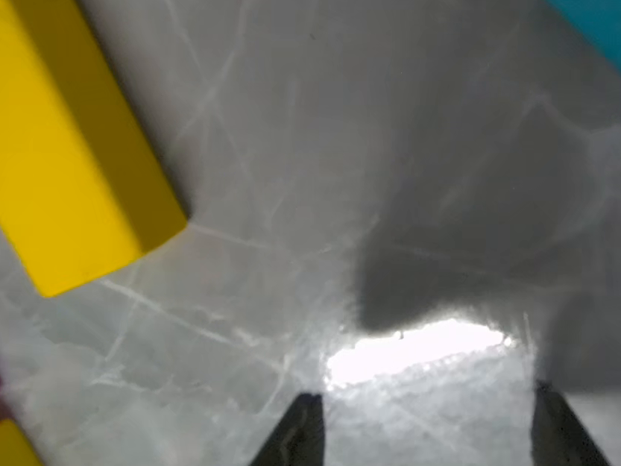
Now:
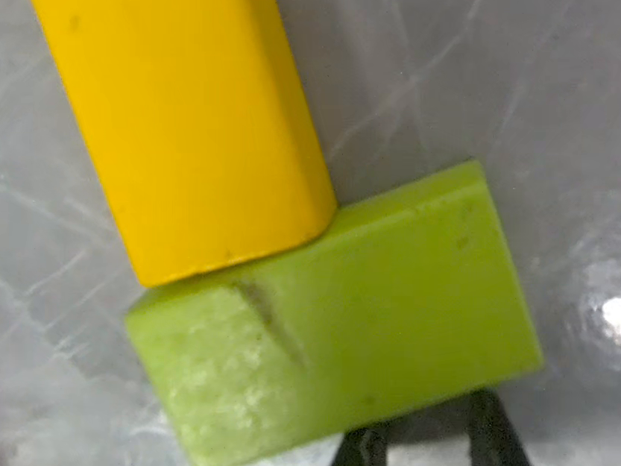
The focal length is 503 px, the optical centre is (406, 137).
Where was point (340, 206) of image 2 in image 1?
[179, 205]
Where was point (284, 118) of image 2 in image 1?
[87, 142]
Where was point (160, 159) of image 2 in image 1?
[17, 184]
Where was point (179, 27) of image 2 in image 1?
[2, 86]
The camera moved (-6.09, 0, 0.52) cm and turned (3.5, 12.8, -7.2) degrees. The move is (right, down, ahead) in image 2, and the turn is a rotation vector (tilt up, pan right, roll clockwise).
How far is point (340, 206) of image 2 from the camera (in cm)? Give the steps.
Match in image 1: (179, 205)
Lens distortion: small
Corrected for the turn = (179, 205) rotated by (-3.5, -12.8, 7.2) degrees = (12, 207)
Disparity in x = 12 − 340 = -328 px
Pixels from centre = 12 − 406 = -394 px
Depth = (focal length × move right − pixels from centre × move ahead) ÷ disparity = (503 × (-6.09) − (-394) × 0.52) ÷ (-328) = (-3063.27 − (-204.88)) ÷ (-328) = -2858.39 ÷ (-328) = 8.7 cm
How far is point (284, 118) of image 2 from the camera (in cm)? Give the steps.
Match in image 1: (87, 142)
Lens distortion: small
Corrected for the turn = (87, 142) rotated by (-3.5, -12.8, 7.2) degrees = (-100, 121)
Disparity in x = -100 − 284 = -384 px
Pixels from centre = -100 − 406 = -506 px
Depth = (focal length × move right − pixels from centre × move ahead) ÷ disparity = (503 × (-6.09) − (-506) × 0.52) ÷ (-384) = (-3063.27 − (-263.12)) ÷ (-384) = -2800.15 ÷ (-384) = 7.3 cm
